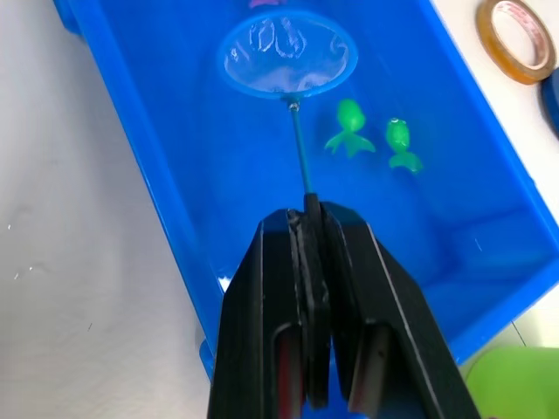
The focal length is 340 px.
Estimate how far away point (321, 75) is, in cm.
19.4
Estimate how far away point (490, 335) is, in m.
0.156
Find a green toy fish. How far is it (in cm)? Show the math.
Pixel: (352, 120)
Edge pixels: (347, 155), (362, 112)
Apparent size = sqrt((362 - 347)**2 + (155 - 112)**2) = 46 px
Actual size ~ 2.9 cm
Depth = focal length * actual size / apparent size = 340 * 2.9 / 46 = 21.4 cm
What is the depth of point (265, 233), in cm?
7.4
